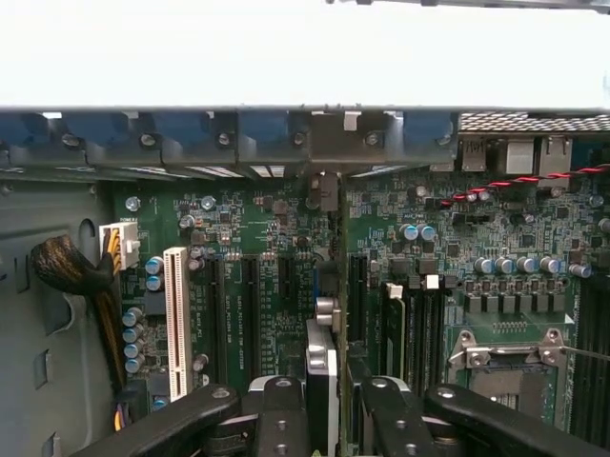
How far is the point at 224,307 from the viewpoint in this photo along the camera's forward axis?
214mm

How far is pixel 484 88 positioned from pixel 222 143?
0.065 m

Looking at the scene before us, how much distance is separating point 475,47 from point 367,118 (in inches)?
1.63

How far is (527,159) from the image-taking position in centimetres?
19.0

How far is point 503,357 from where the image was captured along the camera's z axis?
22.8 centimetres

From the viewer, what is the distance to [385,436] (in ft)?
0.263

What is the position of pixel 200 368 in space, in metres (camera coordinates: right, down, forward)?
(-0.057, 0.075, 0.207)

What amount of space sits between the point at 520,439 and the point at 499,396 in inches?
6.96

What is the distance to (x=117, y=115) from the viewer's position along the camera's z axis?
0.294ft

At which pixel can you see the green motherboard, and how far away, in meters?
(257,313), 0.216 meters

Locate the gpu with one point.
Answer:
(323, 367)

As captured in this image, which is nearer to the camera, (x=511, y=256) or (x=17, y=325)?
(x=17, y=325)

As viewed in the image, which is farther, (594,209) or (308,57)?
(594,209)

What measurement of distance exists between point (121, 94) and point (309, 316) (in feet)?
0.582

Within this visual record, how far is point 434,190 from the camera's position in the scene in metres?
0.216

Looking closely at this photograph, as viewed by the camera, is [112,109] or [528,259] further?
[528,259]

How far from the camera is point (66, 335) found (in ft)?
0.569

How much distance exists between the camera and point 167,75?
0.061 meters

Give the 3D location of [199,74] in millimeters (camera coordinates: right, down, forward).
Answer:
(-17, -26, 61)
